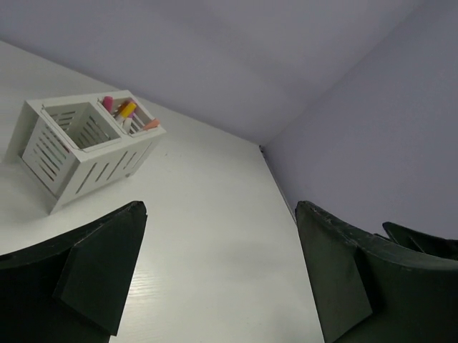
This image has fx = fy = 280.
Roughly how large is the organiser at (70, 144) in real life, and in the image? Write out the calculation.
Actual size ≈ 20.8 cm
Opposite edges: (22, 164), (144, 107)
Apparent size = √((144 − 22)² + (164 − 107)²) = 135 px
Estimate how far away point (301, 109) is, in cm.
101.8
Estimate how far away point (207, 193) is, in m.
0.696
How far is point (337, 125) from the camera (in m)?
0.926
